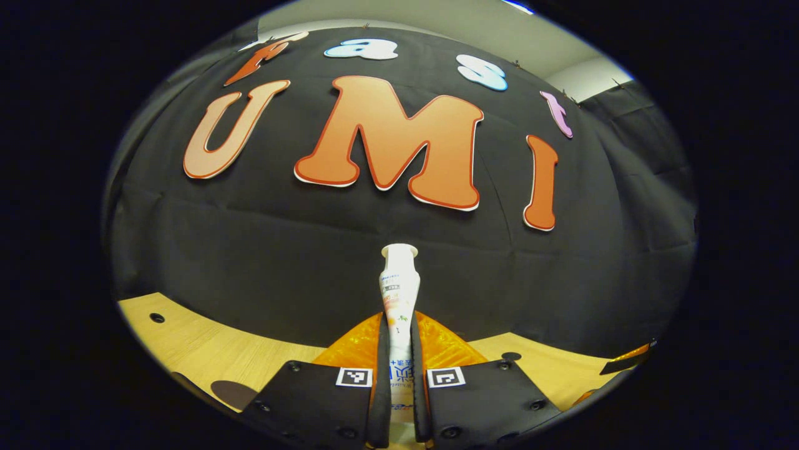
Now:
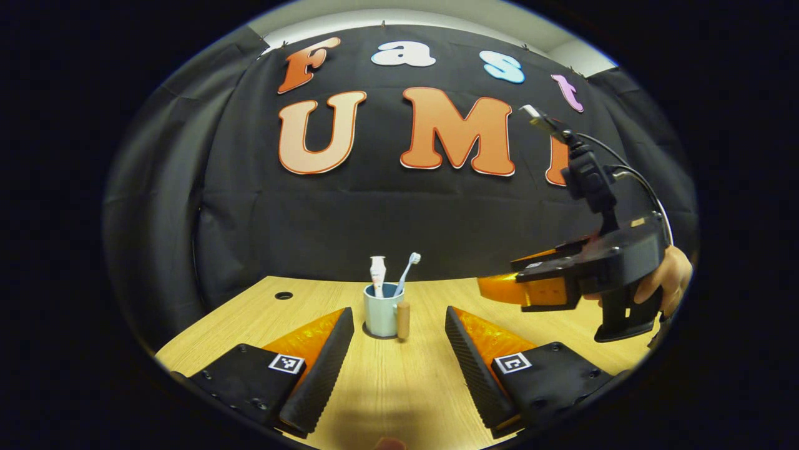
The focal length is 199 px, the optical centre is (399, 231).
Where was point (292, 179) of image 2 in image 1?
[185, 182]
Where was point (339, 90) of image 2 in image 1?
[269, 81]
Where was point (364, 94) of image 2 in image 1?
[288, 82]
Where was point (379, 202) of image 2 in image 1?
[254, 230]
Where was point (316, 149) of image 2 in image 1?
[212, 148]
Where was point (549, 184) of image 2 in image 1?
[527, 228]
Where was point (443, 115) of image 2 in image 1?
[378, 110]
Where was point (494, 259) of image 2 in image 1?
hidden
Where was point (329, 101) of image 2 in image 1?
[251, 91]
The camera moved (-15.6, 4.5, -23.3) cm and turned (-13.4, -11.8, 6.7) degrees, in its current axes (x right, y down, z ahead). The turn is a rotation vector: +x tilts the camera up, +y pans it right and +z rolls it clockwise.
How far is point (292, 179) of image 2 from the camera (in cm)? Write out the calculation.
In image 1: (185, 182)
Lens distortion: too large to triangulate
Depth ~ 56.2 cm
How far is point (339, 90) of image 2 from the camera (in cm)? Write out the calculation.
In image 1: (269, 81)
Lens distortion: too large to triangulate
Depth ~ 49.8 cm
